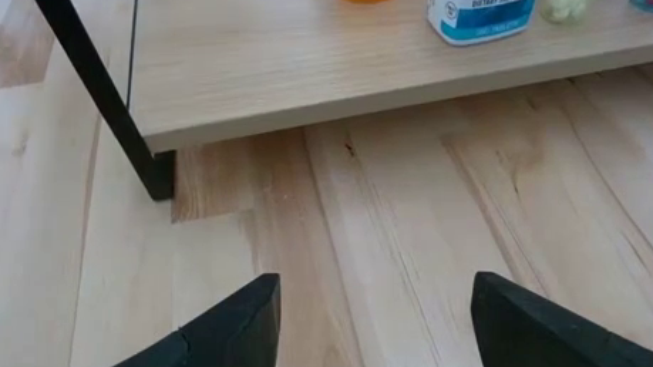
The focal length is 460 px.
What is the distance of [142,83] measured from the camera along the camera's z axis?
0.246 m

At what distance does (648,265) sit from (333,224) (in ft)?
0.492

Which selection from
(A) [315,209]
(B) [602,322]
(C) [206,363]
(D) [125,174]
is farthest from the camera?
(D) [125,174]

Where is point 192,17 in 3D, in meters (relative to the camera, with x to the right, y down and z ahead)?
(-0.079, -0.098, 0.286)

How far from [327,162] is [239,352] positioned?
0.637 ft

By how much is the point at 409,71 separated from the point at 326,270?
0.109 metres

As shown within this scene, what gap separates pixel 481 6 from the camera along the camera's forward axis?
228 millimetres

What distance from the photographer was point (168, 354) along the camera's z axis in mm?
67

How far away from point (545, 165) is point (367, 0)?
0.464 ft

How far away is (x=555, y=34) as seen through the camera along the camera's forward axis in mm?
254

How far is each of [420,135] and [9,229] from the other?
0.229 metres

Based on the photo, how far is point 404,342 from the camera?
0.194m

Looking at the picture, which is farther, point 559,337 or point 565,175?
point 565,175

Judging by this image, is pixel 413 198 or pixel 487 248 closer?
pixel 487 248

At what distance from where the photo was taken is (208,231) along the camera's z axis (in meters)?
0.239

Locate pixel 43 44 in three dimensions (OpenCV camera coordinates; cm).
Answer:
(-21.1, -10.3, 36.0)

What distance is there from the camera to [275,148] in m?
0.275

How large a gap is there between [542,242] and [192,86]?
191 mm

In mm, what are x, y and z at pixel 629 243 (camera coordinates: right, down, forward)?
(146, 29, 218)

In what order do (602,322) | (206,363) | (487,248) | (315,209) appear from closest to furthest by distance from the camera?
(206,363) < (602,322) < (487,248) < (315,209)

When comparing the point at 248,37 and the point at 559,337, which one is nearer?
the point at 559,337

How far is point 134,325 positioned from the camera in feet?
0.678

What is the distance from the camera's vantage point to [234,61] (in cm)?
25.4
